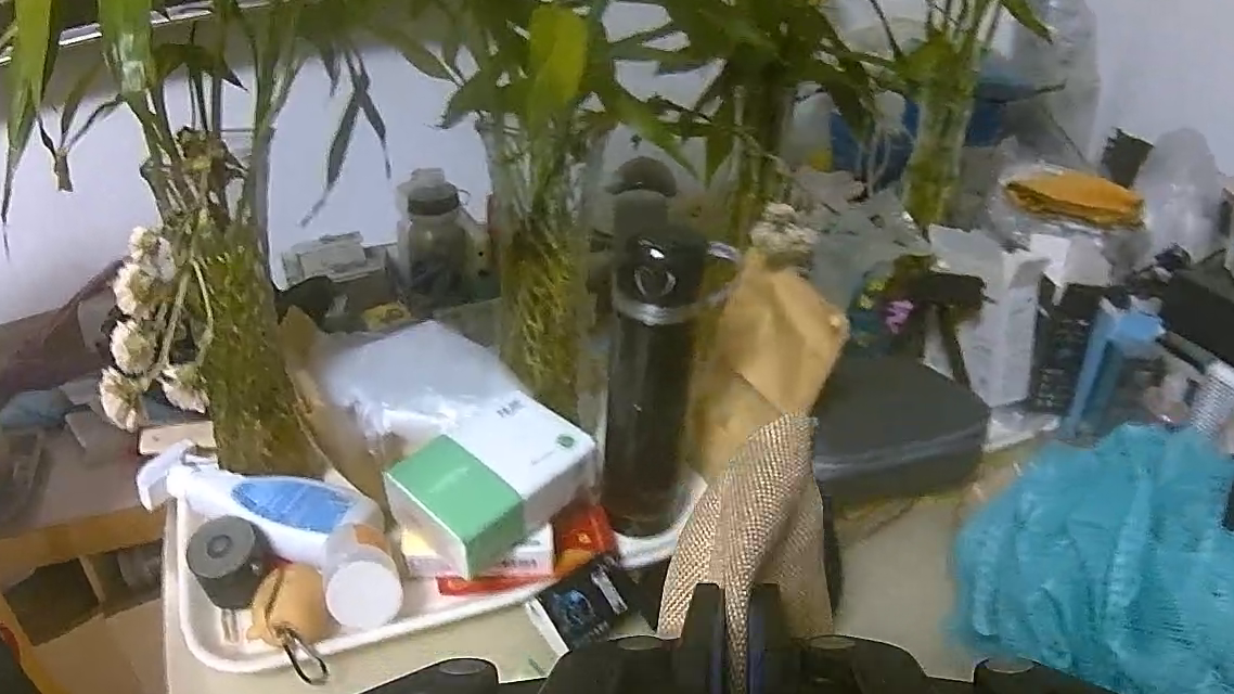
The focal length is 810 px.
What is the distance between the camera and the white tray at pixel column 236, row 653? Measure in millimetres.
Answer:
About 456 mm.
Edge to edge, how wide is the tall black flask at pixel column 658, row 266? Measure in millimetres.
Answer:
About 57 mm.
